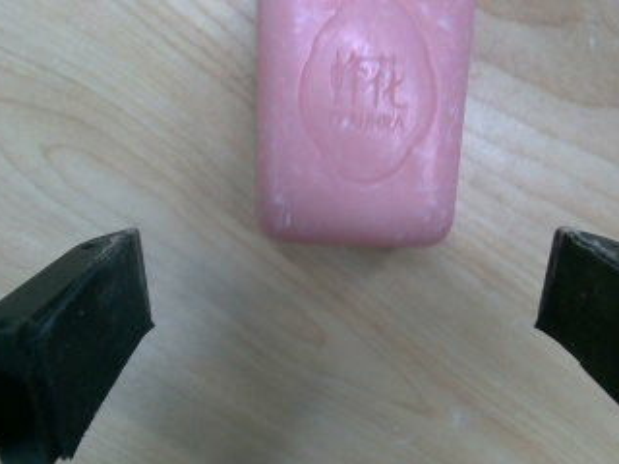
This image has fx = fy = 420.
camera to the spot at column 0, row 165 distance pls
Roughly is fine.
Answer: I'd say 12cm.
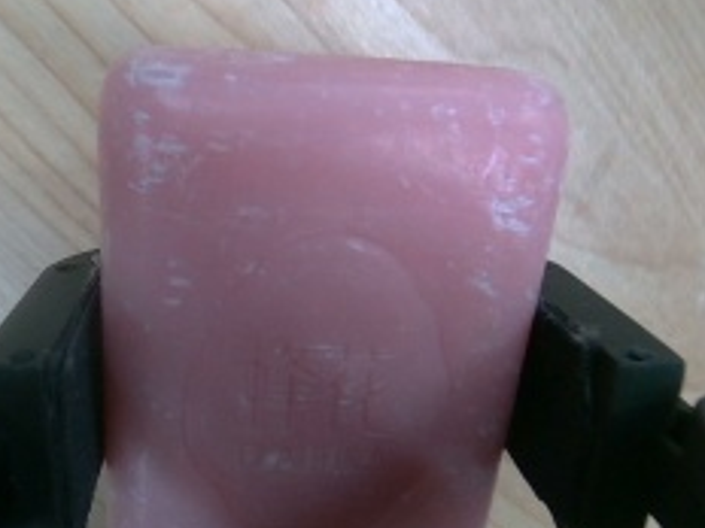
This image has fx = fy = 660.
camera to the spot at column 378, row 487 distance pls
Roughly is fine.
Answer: I'd say 8cm.
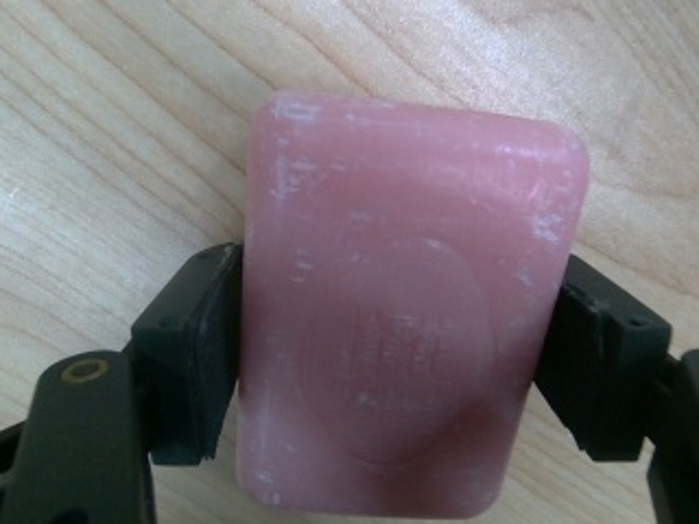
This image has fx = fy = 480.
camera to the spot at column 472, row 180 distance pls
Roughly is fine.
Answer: I'd say 7cm.
